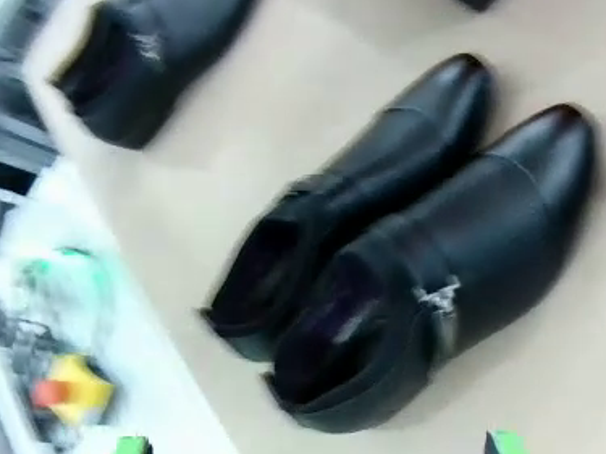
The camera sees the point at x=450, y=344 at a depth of 329 mm.
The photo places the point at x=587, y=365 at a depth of 327 mm.
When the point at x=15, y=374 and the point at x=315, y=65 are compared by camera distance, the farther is the point at x=15, y=374.
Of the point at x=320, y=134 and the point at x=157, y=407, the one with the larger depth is the point at x=157, y=407.
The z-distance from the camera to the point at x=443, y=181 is 388 mm.
